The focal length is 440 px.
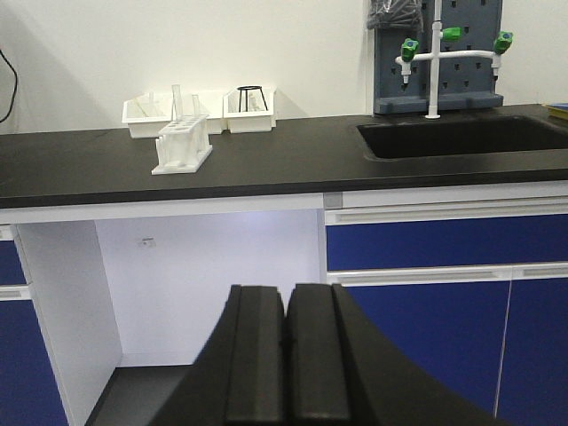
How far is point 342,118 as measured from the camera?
4.972 ft

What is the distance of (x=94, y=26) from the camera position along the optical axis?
150.6 centimetres

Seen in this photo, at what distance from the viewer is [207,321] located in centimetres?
144.2

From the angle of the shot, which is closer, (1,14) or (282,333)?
(282,333)

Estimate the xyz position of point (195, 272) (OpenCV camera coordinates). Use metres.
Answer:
(-0.275, 0.230, 1.381)

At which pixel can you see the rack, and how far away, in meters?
(181, 147), 1.004 meters

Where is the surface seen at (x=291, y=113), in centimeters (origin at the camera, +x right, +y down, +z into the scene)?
(3.0, -31.0, 158.3)

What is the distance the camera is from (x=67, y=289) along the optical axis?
1160 millimetres

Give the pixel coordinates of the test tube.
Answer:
(176, 100)

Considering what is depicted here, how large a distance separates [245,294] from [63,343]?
122.2cm

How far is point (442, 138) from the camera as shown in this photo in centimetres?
135.9

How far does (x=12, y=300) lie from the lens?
100.7 cm

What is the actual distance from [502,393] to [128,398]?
1.070 meters

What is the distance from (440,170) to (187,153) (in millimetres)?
551

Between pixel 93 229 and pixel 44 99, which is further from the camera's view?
pixel 44 99

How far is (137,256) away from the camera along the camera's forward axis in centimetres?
136.8

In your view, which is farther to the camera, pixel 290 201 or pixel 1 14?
pixel 1 14

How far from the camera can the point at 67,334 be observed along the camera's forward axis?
116.0 centimetres

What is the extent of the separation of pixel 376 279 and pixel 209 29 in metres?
1.028
